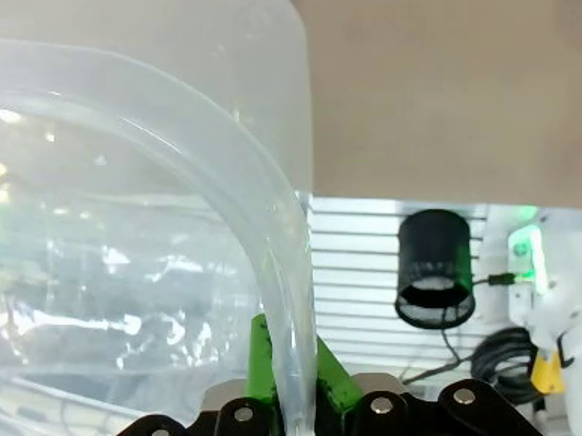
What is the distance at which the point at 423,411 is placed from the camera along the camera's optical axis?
0.106 meters

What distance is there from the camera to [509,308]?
2.031 feet

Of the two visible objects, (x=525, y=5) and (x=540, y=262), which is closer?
(x=525, y=5)

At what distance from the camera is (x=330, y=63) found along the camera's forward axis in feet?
1.021

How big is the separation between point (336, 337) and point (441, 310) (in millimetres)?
254

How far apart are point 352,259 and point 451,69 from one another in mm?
363

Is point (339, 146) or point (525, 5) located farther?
point (339, 146)

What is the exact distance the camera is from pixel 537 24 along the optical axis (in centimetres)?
26.9

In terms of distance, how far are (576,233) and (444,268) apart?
0.445ft

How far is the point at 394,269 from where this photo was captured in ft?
2.095

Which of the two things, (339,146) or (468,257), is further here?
(468,257)

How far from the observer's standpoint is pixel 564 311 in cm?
44.4

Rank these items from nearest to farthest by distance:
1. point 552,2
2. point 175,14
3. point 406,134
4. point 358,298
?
1. point 552,2
2. point 175,14
3. point 406,134
4. point 358,298

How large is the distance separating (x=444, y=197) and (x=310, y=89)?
0.394ft

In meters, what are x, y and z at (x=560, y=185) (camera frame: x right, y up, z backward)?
(0.183, 0.022, -0.341)

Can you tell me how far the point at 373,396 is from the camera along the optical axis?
4.26 inches

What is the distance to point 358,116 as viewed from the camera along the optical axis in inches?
13.12

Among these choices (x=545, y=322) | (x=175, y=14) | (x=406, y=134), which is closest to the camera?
(x=175, y=14)

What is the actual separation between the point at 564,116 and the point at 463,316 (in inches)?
10.67

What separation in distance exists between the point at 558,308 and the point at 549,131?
0.213 metres

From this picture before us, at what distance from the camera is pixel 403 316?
544 mm

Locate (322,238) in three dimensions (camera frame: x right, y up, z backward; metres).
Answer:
(0.036, -0.023, -0.625)

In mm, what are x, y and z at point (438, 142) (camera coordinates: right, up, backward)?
(93, 48, -335)
